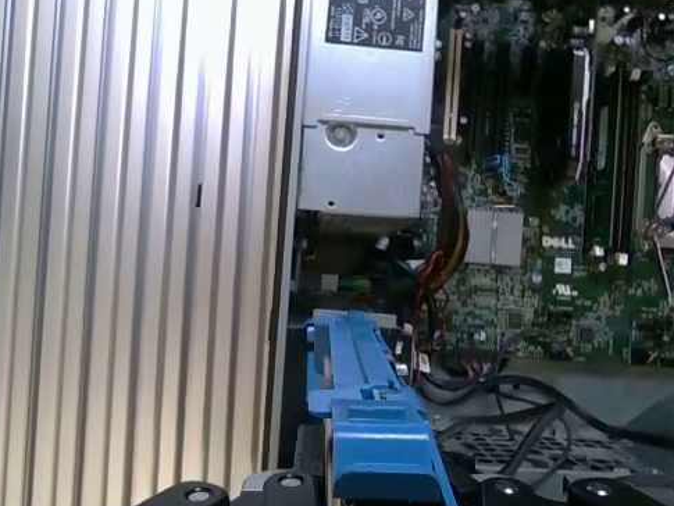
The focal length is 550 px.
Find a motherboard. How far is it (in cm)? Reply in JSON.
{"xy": [599, 191], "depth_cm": 43.0}
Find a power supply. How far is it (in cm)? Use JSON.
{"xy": [362, 79], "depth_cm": 28.3}
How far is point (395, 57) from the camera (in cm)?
28.4
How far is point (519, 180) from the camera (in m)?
0.43
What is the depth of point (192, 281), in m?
0.46
